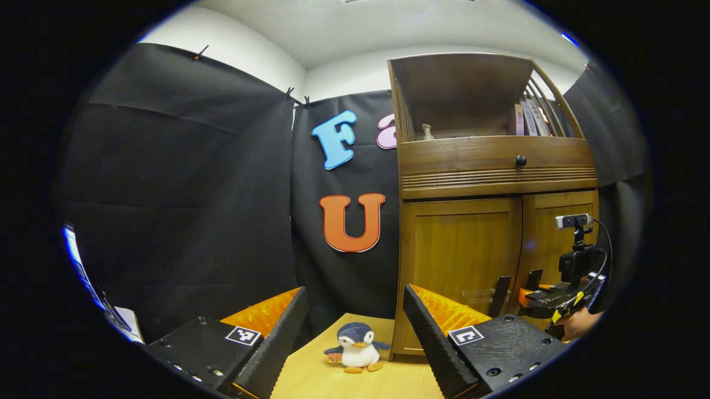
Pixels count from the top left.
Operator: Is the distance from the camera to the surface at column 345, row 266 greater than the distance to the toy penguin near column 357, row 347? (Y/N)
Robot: Y.
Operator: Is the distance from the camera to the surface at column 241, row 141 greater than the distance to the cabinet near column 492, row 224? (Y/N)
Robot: Y.
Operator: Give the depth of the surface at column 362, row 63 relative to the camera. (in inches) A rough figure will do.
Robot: Approximately 59in.
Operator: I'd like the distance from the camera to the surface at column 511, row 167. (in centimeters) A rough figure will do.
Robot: Approximately 31cm.
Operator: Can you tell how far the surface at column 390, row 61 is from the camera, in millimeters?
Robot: Approximately 518mm.
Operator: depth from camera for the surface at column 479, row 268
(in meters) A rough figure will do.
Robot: Approximately 0.33m.
